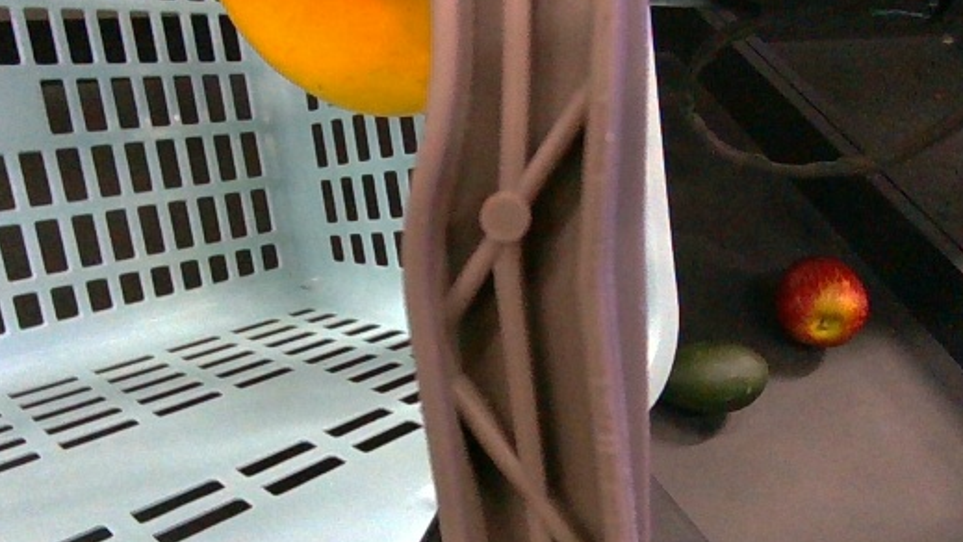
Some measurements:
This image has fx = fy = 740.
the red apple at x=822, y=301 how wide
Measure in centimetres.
about 8.2 cm

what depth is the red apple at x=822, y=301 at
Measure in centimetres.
about 67.9 cm

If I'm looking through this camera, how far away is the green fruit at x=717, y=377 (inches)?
about 23.9 in

